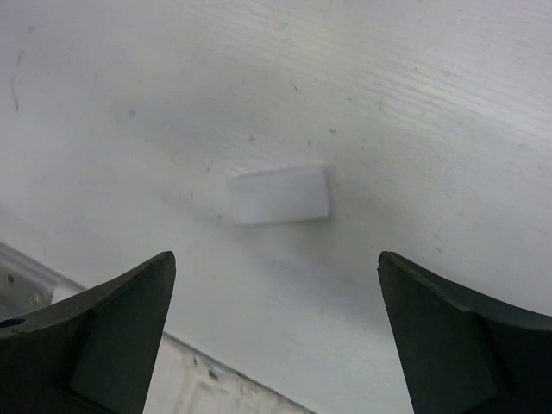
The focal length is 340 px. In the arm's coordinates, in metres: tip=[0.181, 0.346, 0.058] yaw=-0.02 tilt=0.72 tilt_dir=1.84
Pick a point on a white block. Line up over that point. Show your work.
White block: at (278, 195)
Where the gripper would land: (308, 219)
Offset right in the image ≈ -0.020 m
Offset up in the image ≈ 0.016 m
Image right, in the arm's axes = (cos(yaw), sin(yaw)) = (cos(-0.02), sin(-0.02)) = (1.000, -0.020)
Image up, in the arm's axes = (-sin(yaw), cos(yaw)) = (0.020, 1.000)
Move = offset right * image right + offset up * image up = -0.020 * (1.000, -0.020) + 0.016 * (0.020, 1.000) = (-0.020, 0.016) m
Goal = tip + move = (0.181, 0.346) + (-0.020, 0.016) = (0.161, 0.362) m
Length of the move = sqrt((-0.020)^2 + 0.016^2) = 0.026 m
Lined up to begin with (within 0.02 m)? 0.026 >= 0.02, so no
